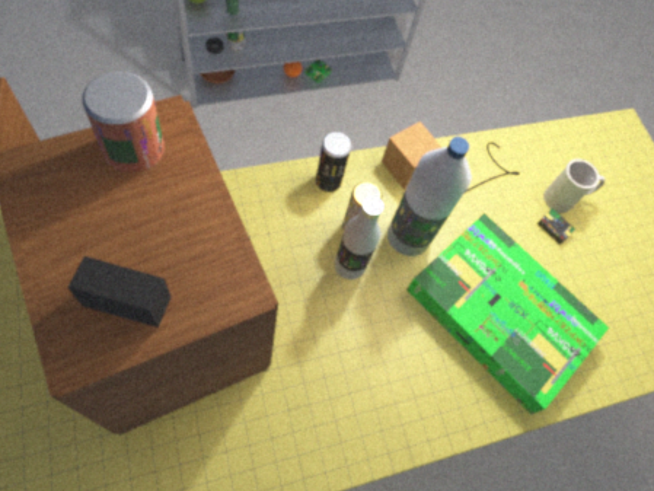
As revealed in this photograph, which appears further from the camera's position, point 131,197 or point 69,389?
point 131,197

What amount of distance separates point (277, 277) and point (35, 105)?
1577 millimetres

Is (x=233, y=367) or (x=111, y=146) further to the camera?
(x=233, y=367)

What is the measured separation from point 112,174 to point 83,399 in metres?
0.27

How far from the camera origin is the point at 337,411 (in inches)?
37.59

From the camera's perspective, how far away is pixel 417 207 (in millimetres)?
933

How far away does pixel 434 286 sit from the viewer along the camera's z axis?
1003 mm

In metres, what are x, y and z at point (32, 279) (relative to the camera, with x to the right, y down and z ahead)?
(-0.327, 0.036, 0.664)

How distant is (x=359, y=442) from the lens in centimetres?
93.9

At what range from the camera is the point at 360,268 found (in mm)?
1010

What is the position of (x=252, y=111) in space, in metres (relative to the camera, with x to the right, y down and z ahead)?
(-0.289, -0.526, 2.241)

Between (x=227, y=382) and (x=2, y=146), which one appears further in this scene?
(x=227, y=382)

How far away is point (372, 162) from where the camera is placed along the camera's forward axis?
1.16 meters

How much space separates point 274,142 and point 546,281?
4.554ft

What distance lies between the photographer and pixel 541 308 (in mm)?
1009

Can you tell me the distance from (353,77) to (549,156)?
4.269 feet

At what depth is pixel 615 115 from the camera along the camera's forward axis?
129.7 cm
